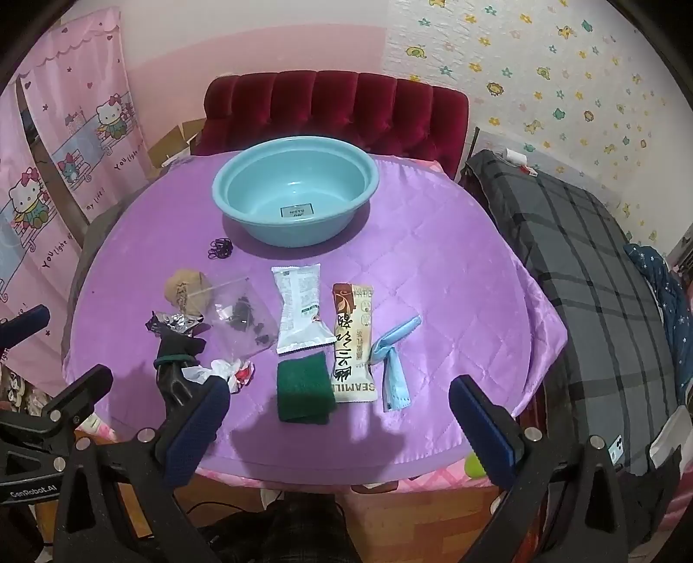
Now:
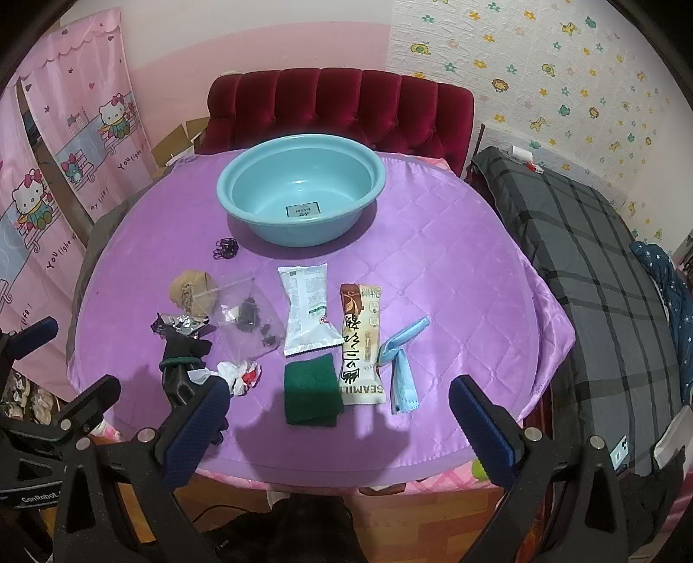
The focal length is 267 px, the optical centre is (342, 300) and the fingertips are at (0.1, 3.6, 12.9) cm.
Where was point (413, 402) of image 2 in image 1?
[405, 400]
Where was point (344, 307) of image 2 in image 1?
[336, 306]
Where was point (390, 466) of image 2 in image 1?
[384, 464]
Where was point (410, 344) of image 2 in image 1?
[402, 342]
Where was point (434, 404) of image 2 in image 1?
[426, 402]
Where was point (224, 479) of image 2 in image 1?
[217, 476]
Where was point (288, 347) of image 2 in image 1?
[281, 346]
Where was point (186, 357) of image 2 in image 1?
[181, 354]
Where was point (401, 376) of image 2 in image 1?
[392, 374]
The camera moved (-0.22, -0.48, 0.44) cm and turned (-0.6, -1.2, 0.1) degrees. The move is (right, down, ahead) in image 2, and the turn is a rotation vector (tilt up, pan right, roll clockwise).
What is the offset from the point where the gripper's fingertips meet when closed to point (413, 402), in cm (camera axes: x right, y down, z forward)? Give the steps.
Match in image 1: (405, 400)
Lens distortion: small
Without the rotation = (405, 400) rotated by (0.6, 1.2, -0.1) degrees = (411, 397)
Parallax in y = 397 - 402 = -5 px, too small to triangulate
Estimated depth ≈ 27.4 cm
Right of the camera ≈ 7.9 cm
Down from the camera ≈ 11.4 cm
Offset = (right, down, depth) - fingertips = (7.9, 11.4, 27.4) - (0.1, 3.6, 12.9) = (7.8, 7.8, 14.5) cm
Would closing now pinch that exact spot? no
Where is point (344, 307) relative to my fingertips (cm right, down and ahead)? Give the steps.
Match in image 1: (336, 306)
Lens distortion: small
Without the rotation = (336, 306) rotated by (0.6, 1.2, -0.1) degrees = (342, 303)
Parallax in y = 303 - 307 = -4 px, too small to triangulate
Estimated depth ≈ 34.8 cm
Right of the camera = (x - centre x) · depth / focal length = (344 - 342) · 34.8 / 267 = 0.3 cm
Down from the camera = (y - centre y) · depth / focal length = (307 - 300) · 34.8 / 267 = 0.9 cm
Offset = (right, down, depth) - fingertips = (0.3, 0.9, 34.8) - (0.1, 3.6, 12.9) = (0.2, -2.7, 21.9) cm
Would closing now pinch that exact spot? no
